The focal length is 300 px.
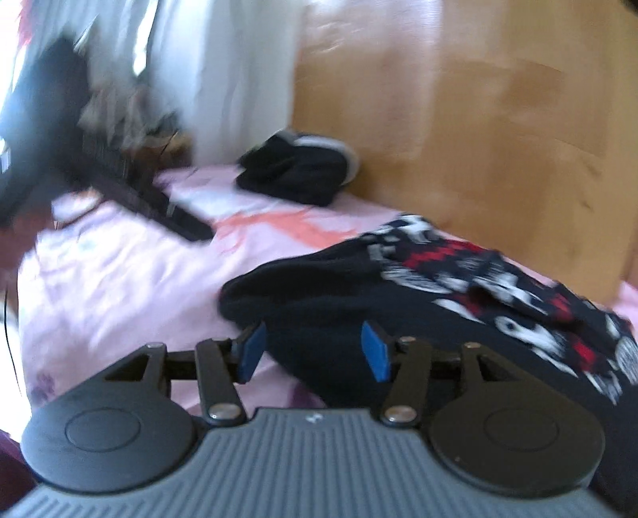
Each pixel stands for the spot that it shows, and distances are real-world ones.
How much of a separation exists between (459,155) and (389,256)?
0.745 feet

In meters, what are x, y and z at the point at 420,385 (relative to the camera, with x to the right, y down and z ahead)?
(0.026, 0.031, 0.066)

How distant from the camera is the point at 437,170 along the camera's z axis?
0.395 metres

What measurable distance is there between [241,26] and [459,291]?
2.670ft

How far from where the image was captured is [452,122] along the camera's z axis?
0.357m

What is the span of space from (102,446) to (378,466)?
5.4 cm

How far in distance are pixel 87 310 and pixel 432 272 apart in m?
0.276

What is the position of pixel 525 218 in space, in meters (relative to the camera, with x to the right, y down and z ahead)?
(0.274, -0.058, 0.318)

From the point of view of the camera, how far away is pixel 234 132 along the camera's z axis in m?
0.719

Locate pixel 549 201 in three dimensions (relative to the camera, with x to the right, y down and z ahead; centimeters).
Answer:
(29.6, -7.9, 28.8)

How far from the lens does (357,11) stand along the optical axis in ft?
1.277

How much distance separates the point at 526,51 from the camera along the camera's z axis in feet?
0.798

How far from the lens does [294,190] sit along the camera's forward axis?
1.362 feet

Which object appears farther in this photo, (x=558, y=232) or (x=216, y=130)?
(x=216, y=130)

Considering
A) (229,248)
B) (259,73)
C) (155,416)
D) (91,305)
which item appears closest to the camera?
(155,416)

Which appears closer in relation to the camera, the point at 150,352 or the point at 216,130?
the point at 150,352

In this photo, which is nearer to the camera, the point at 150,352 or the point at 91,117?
the point at 150,352

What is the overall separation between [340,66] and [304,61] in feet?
0.313

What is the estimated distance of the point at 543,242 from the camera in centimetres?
30.4

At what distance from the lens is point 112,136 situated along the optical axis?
0.654 metres

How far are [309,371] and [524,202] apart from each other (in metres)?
0.355

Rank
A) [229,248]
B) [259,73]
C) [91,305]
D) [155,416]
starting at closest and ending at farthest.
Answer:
[155,416], [91,305], [229,248], [259,73]

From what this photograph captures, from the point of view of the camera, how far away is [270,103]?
64.1 centimetres
